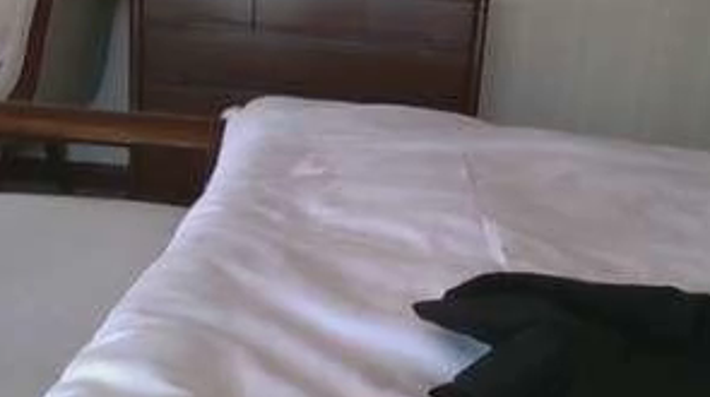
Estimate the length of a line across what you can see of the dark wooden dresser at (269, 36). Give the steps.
Physical size ≈ 112.2 cm
Opposite edges: (132, 32), (481, 43)
Size in the image = √((481 − 132)² + (43 − 32)²) = 349 px
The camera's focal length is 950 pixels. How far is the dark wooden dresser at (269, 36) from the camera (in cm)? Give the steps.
Distance = focal length × physical size / size in the image = 950 × 112.2 / 349 = 305.4 cm
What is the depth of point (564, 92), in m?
3.646
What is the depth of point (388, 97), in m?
3.134
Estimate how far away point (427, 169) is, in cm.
116.2
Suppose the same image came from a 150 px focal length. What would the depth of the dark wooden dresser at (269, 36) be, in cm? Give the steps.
Distance = focal length × physical size / size in the image = 150 × 112.2 / 349 = 48.2 cm
